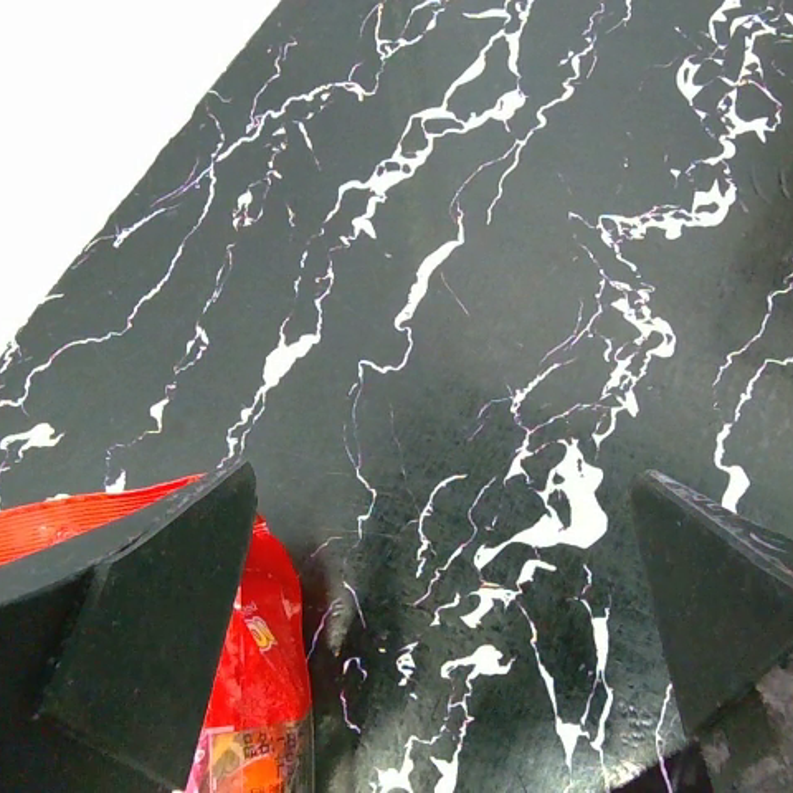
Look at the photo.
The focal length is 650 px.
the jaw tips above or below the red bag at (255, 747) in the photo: above
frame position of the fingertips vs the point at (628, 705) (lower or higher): higher
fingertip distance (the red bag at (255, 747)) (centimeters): 8
